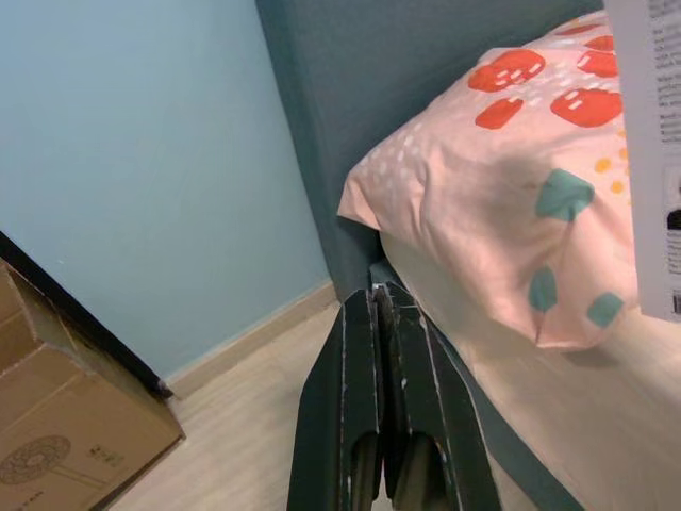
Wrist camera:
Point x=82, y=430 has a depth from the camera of 25.0in.
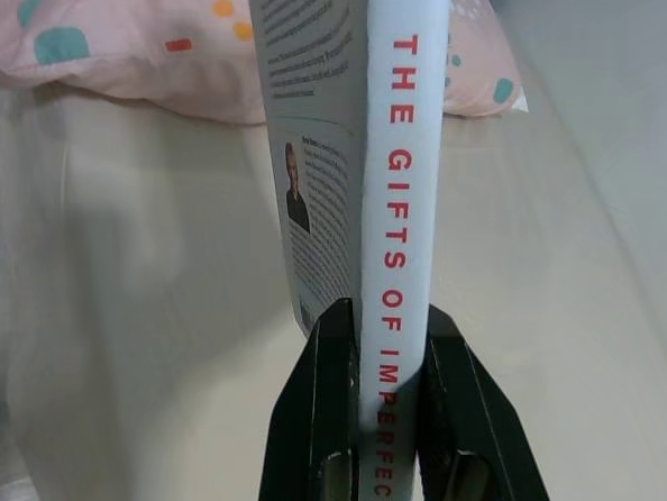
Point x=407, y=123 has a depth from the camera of 2.8in.
